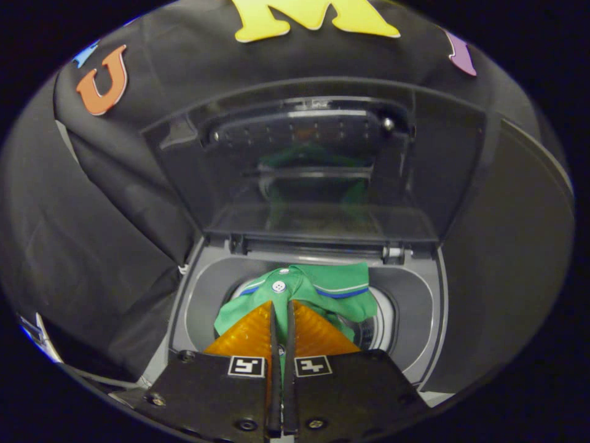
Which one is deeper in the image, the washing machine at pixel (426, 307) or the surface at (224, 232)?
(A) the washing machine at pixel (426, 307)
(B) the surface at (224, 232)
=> (B) the surface at (224, 232)
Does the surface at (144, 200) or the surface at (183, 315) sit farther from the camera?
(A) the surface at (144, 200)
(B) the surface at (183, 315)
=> (A) the surface at (144, 200)
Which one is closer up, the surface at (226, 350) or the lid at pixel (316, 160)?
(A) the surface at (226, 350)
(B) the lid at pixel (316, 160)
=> (A) the surface at (226, 350)
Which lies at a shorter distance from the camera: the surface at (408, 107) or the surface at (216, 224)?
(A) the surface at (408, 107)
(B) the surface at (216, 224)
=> (A) the surface at (408, 107)
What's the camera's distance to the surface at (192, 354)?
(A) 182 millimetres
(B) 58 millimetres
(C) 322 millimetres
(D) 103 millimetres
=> (B) 58 millimetres
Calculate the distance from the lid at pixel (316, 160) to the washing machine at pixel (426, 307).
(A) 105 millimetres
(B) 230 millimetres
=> (B) 230 millimetres
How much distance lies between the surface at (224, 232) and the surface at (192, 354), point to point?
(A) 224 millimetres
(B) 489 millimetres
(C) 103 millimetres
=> (A) 224 millimetres
